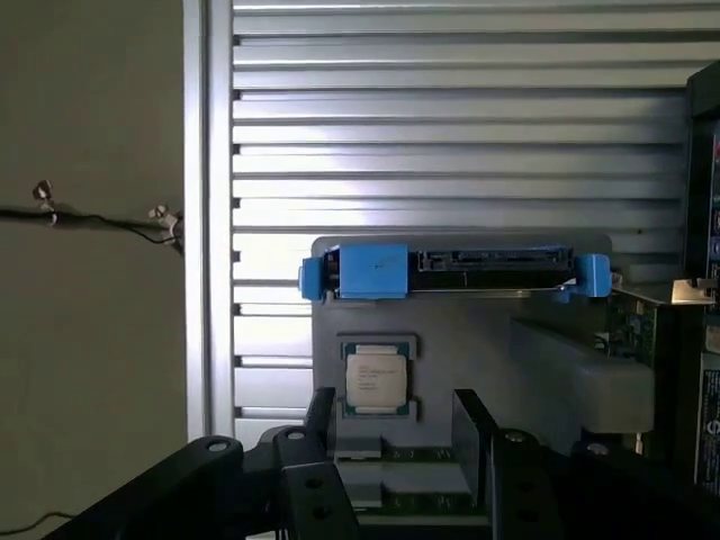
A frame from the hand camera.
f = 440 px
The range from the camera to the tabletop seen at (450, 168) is 0.319 m.
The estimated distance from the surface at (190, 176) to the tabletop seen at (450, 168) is 0.189 m.
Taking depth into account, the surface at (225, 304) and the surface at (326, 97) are 0.169 m apart.
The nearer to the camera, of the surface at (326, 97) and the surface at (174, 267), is the surface at (326, 97).
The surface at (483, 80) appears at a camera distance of 0.314 m.
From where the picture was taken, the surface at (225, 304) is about 0.328 m away.
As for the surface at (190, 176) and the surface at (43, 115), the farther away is the surface at (43, 115).
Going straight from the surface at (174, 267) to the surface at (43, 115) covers 0.517 m.
